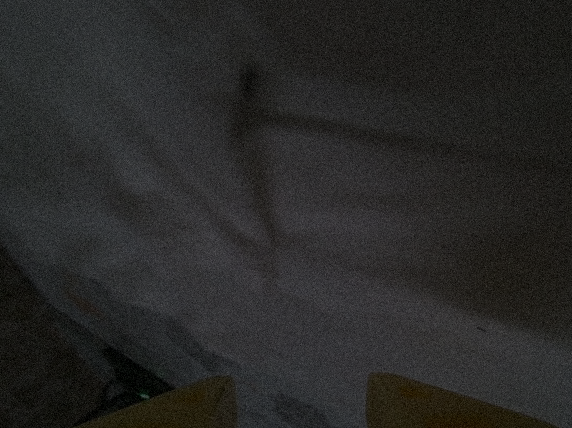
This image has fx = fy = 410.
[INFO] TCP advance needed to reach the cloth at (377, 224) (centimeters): 3
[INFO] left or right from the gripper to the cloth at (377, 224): right
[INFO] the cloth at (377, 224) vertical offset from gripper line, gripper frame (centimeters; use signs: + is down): -3
